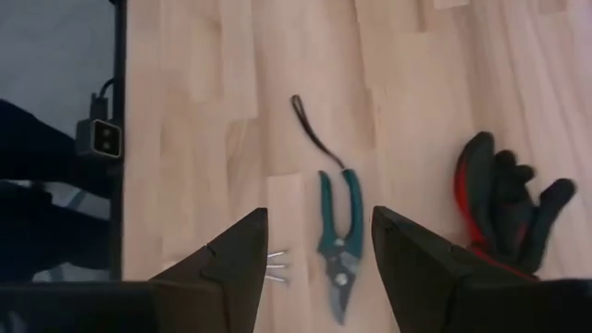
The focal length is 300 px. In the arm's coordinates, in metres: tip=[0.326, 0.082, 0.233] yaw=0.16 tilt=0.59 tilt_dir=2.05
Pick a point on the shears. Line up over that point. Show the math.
Shears: at (342, 278)
Going straight down, the gripper lands at: (345, 224)
Offset right in the picture ≈ -0.004 m
Offset up in the picture ≈ -0.058 m
Picture right, in the arm's axes = (cos(yaw), sin(yaw)) = (cos(0.16), sin(0.16)) = (0.987, 0.159)
Picture up, in the arm's axes = (-sin(yaw), cos(yaw)) = (-0.159, 0.987)
Move = offset right × picture right + offset up × picture up = -0.004 × (0.987, 0.159) + (-0.058) × (-0.159, 0.987) = (0.005, -0.058) m
New position = tip + move = (0.326, 0.082) + (0.005, -0.058) = (0.331, 0.024) m
Distance to move = √(0.005² + (-0.058)²) = 0.058 m
Already lined up (within 0.02 m)? 0.058 ≥ 0.02, so no
